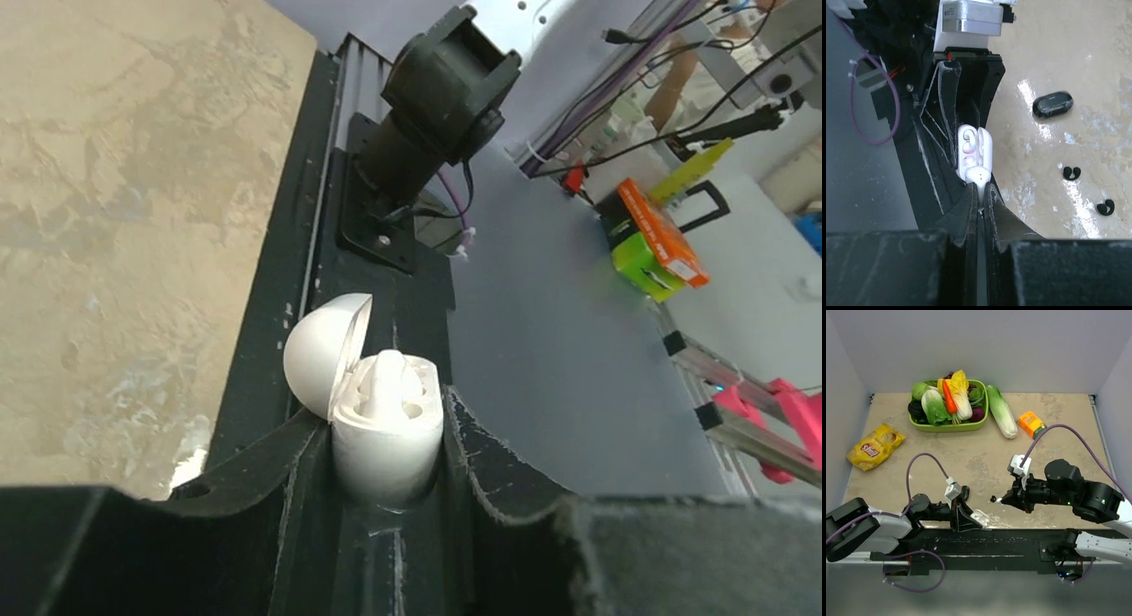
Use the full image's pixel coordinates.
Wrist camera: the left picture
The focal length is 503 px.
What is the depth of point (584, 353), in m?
0.521
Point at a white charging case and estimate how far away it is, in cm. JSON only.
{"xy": [383, 443], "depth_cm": 9.8}
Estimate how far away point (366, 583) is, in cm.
23.6
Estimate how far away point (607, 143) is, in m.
0.771
